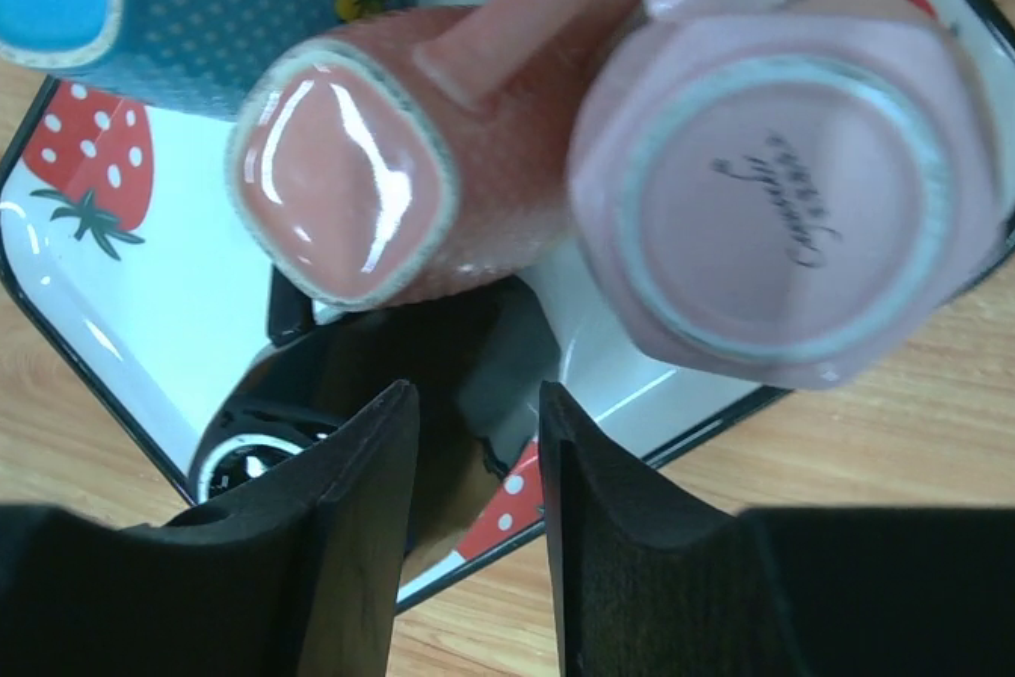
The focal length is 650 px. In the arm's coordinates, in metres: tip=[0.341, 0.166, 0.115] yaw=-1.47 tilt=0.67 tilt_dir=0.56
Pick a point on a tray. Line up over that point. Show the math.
Tray: pixel (159, 306)
Spot straight below the gripper: (572, 298)
Offset right in the image ≈ -0.194 m
Offset up in the image ≈ -0.020 m
Image right, in the arm's axes = (cos(yaw), sin(yaw)) = (cos(-1.47), sin(-1.47)) = (0.101, -0.995)
Image up, in the arm's axes = (-sin(yaw), cos(yaw)) = (0.995, 0.101)
Move = offset right · image right + offset up · image up = -0.194 · (0.101, -0.995) + (-0.020) · (0.995, 0.101) = (-0.039, 0.191) m
Target = tip + move = (0.341, 0.166) + (-0.039, 0.191) = (0.302, 0.357) m
Length of the move = √((-0.039)² + 0.191²) = 0.195 m
Lined up before moving (within 0.02 m)? 0.195 ≥ 0.02, so no
